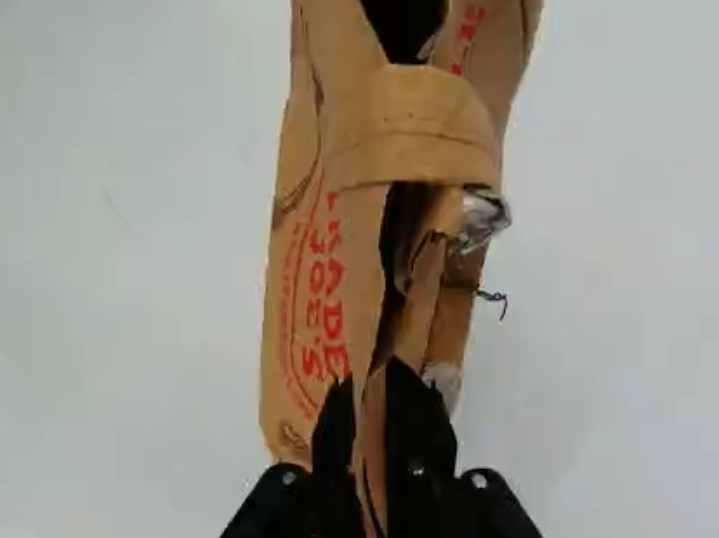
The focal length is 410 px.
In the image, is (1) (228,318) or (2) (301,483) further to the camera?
(1) (228,318)

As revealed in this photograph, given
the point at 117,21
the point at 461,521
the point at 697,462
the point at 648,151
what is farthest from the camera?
the point at 117,21

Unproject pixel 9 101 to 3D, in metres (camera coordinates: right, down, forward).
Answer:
(-0.742, -0.353, 0.943)

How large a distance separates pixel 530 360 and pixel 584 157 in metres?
0.433

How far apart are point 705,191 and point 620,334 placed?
1.148 feet

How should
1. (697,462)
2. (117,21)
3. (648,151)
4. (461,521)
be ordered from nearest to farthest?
1. (461,521)
2. (697,462)
3. (648,151)
4. (117,21)

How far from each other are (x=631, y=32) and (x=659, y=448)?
0.867m

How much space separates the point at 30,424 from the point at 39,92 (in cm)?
68.8

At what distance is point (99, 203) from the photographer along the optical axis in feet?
2.924

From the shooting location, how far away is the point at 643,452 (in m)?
0.739

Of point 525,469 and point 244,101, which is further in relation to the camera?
point 244,101

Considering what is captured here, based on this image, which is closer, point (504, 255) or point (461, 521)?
point (461, 521)

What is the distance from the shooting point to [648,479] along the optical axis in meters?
0.729

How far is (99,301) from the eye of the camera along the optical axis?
0.855 metres

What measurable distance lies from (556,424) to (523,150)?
554mm

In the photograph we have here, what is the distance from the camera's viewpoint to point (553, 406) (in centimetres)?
76.5

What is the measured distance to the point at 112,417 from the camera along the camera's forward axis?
2.669 feet

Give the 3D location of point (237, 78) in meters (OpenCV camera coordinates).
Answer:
(-0.256, -0.397, 0.925)

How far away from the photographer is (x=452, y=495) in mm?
119

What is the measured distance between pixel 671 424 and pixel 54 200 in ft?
4.295

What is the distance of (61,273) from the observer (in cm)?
86.9

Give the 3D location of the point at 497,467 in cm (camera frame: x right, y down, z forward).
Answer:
(26.3, 37.9, 75.2)

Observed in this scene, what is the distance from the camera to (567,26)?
90.4cm
